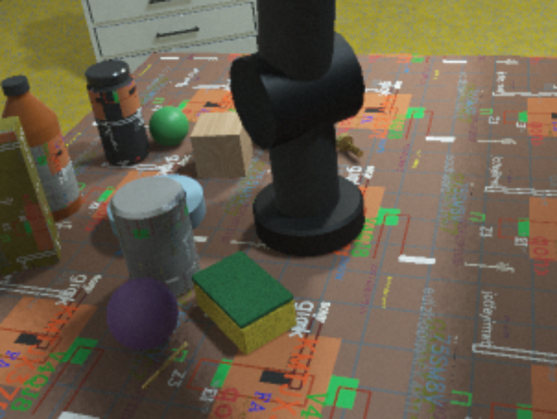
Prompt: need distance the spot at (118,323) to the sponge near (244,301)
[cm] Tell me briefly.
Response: Best guess: 11.5 cm.

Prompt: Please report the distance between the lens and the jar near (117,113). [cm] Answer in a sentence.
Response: It's 91.1 cm away.

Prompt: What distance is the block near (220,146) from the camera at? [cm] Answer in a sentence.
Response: I'd estimate 88.3 cm.

